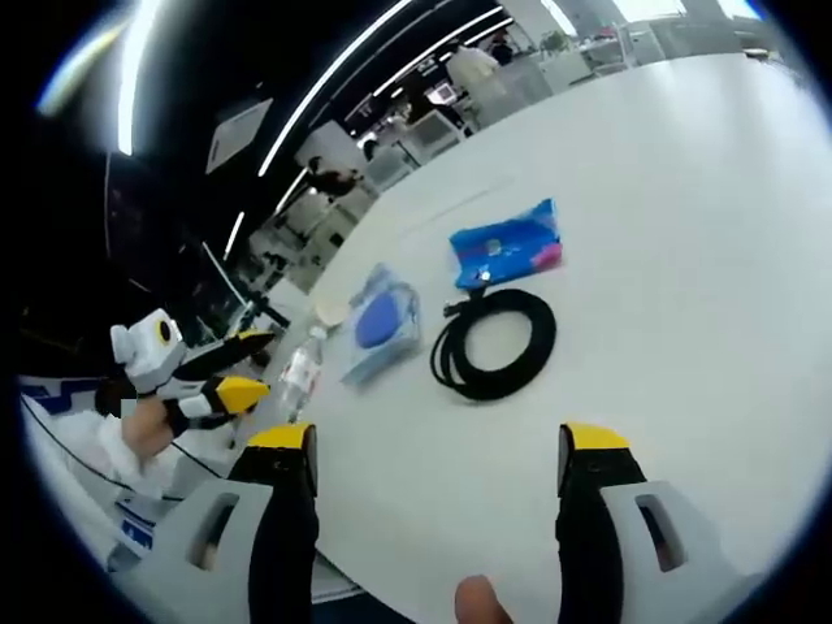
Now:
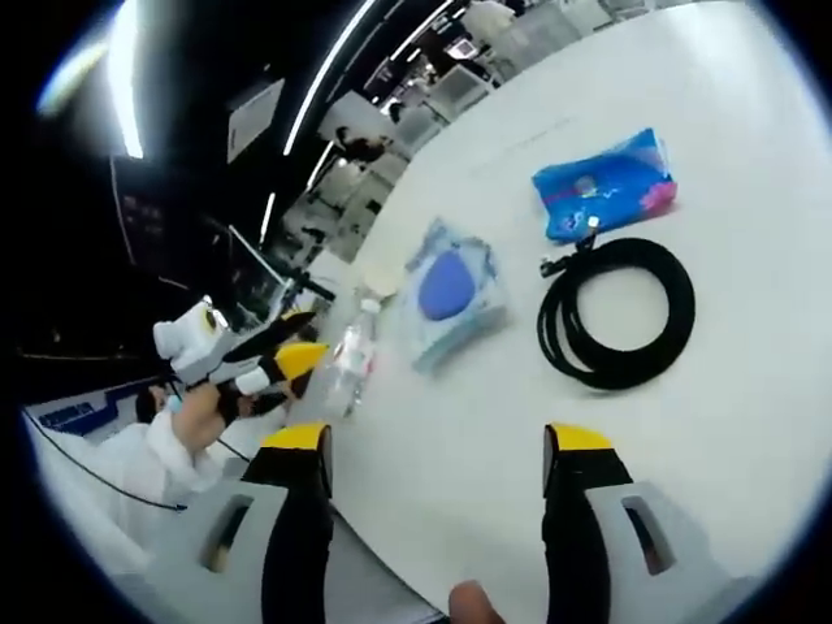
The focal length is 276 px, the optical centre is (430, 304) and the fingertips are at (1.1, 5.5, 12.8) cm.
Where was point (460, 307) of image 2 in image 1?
[386, 337]
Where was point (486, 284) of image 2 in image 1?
[406, 320]
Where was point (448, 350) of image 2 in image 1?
[372, 371]
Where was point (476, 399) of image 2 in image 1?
[388, 409]
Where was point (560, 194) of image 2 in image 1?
[472, 252]
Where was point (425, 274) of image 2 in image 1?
[364, 310]
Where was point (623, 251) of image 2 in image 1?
[508, 299]
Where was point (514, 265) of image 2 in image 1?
[428, 307]
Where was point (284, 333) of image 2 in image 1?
[238, 353]
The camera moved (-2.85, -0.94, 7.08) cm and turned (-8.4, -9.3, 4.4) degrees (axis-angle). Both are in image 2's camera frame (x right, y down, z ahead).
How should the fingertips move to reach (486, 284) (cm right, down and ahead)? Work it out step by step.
Same point in image 1: (406, 320)
Lens distortion: small
Without the rotation = (406, 320) rotated by (8.4, 9.3, -4.4) degrees = (451, 279)
Disparity in x = 451 − 486 = -35 px
Pixels from centre = 451 − 430 = 21 px
Depth = (focal length × move right − pixels from centre × move ahead) ÷ disparity = (276 × (-2.85) − 21 × 7.08) ÷ (-35) = (-786.6 − 148.68) ÷ (-35) = -935.28 ÷ (-35) = 26.7 cm
Right of the camera = (x − centre x) × depth ÷ focal length = (486 − 430) × 26.7 ÷ 276 = 5.4 cm
Down from the camera = (y − centre y) × depth ÷ focal length = (284 − 304) × 26.7 ÷ 276 = -1.9 cm
From the fingertips = (right, down, depth) − fingertips = (5.4, -1.9, 26.7) − (1.1, 5.5, 12.8) = (4.3, -7.4, 13.9) cm
Would closing now pinch that exact spot? no
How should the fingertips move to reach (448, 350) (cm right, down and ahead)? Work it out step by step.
Same point in image 1: (372, 371)
Lens distortion: too large to triangulate
Estimated depth ≈ 26.8 cm
Right of the camera = (x − centre x) × depth ÷ focal length = (448 − 430) × 26.8 ÷ 276 = 1.7 cm
Down from the camera = (y − centre y) × depth ÷ focal length = (350 − 304) × 26.8 ÷ 276 = 4.5 cm
From the fingertips = (right, down, depth) − fingertips = (1.7, 4.5, 26.8) − (1.1, 5.5, 12.8) = (0.6, -1.0, 14.0) cm
Would closing now pinch that exact spot? no
